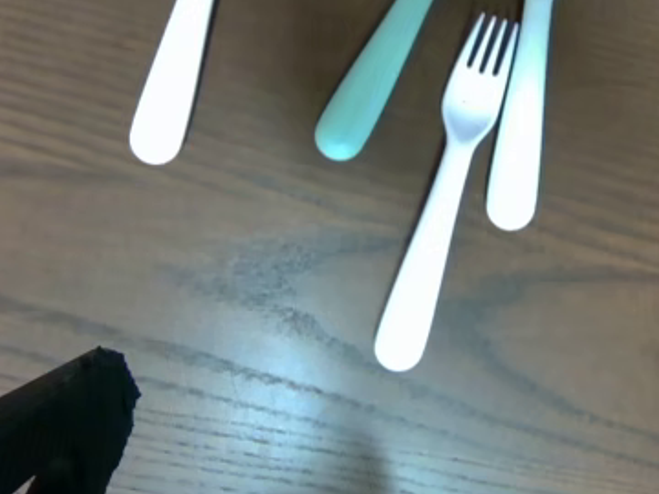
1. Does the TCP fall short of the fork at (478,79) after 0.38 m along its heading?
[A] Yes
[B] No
B
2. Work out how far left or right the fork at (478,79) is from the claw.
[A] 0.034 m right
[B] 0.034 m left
A
